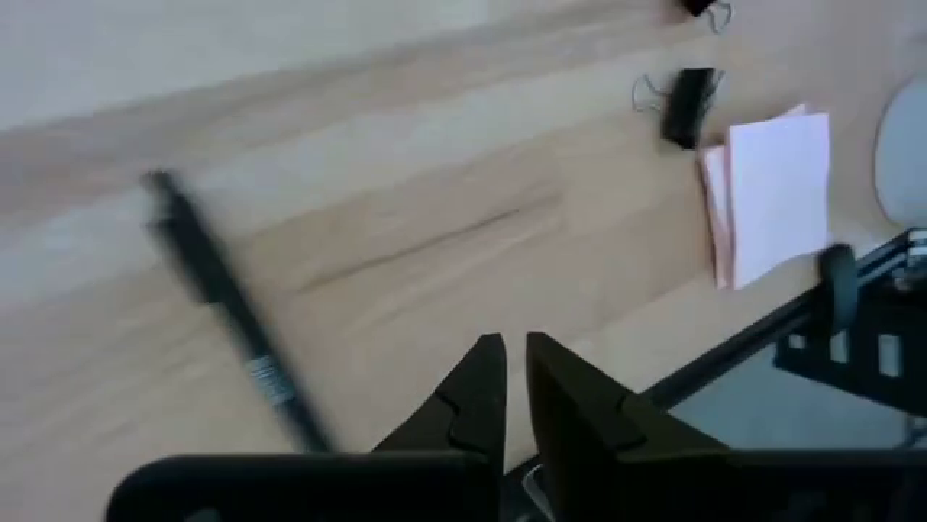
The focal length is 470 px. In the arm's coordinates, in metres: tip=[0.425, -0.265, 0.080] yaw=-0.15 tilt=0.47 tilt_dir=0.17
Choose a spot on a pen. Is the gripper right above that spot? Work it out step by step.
Pen: pixel (244, 324)
Going straight down, the gripper lands at: (400, 274)
Error right in the picture ≈ -0.058 m
Error up in the picture ≈ -0.012 m
Picture right, in the arm's axes = (cos(yaw), sin(yaw)) = (cos(-0.15), sin(-0.15)) = (0.989, -0.149)
Picture up, in the arm's axes = (-sin(yaw), cos(yaw)) = (0.149, 0.989)
Move = error right × picture right + error up × picture up = -0.058 × (0.989, -0.149) + (-0.012) × (0.149, 0.989) = (-0.059, -0.003) m
New position = tip + move = (0.425, -0.265) + (-0.059, -0.003) = (0.366, -0.268) m
Distance to move = √((-0.059)² + (-0.003)²) = 0.059 m
Lined up (within 0.02 m)? 0.059 ≥ 0.02, so no
